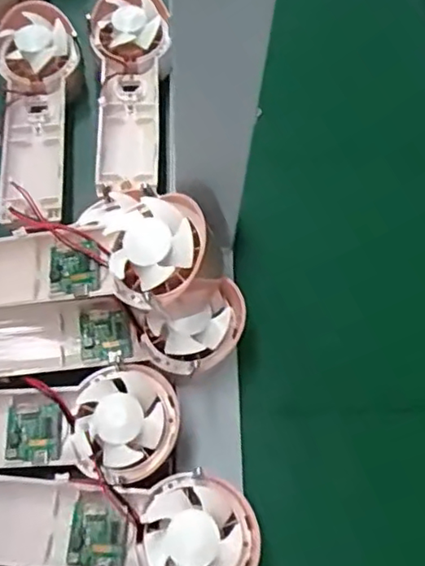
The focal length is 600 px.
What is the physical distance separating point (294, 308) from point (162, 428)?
0.167 m

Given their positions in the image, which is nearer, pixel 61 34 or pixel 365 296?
pixel 61 34

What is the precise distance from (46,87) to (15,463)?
0.860 ft

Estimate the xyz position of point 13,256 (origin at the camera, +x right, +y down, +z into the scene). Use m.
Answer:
(-0.118, -0.016, 0.348)

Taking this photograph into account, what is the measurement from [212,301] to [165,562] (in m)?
0.135

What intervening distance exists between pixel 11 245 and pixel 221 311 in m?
0.129

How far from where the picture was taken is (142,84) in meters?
0.439

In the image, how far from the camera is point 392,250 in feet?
1.423

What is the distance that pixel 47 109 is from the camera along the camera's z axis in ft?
1.371

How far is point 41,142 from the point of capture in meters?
0.412

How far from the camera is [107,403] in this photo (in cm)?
32.6

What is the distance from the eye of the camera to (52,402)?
1.116 feet

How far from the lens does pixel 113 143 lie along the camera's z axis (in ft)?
1.400

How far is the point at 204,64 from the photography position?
550 mm

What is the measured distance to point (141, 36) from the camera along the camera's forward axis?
0.429m

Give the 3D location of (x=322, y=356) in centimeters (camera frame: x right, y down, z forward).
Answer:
(8.5, 5.7, 47.4)

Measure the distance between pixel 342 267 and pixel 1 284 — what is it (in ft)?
0.784

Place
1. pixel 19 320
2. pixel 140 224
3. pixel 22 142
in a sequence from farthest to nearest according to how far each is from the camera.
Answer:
1. pixel 22 142
2. pixel 19 320
3. pixel 140 224

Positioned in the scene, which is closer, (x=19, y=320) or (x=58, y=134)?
(x=19, y=320)

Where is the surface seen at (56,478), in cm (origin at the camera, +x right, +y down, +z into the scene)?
(-8.2, 10.3, 31.9)

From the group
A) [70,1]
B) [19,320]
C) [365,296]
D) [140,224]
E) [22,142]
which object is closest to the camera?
[140,224]

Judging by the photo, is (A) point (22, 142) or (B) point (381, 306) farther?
(B) point (381, 306)

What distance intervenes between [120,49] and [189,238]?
0.209 meters
